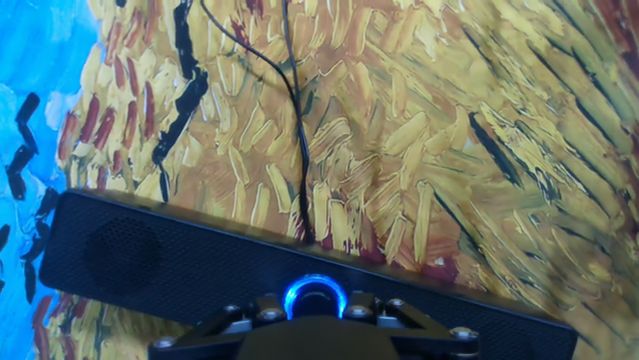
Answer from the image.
Question: Depth of pixel (528, 262) from the viewer? Use a full sentence.
Answer: The distance between the lens and pixel (528, 262) is 32.3 cm.

Question: i need the depth for pixel (9, 19)
Use a full sentence.
Answer: Seen from the camera, pixel (9, 19) lies at a depth of 30.6 cm.

Question: Checking: how far is pixel (299, 57) from my camera right now? Use a full sentence.
Answer: Measured from the camera, pixel (299, 57) is 31.7 cm away.

Question: What's the distance to pixel (85, 65) from the camera position? Use a full sentence.
Answer: Relative to the camera, pixel (85, 65) sits at a depth of 30.8 cm.

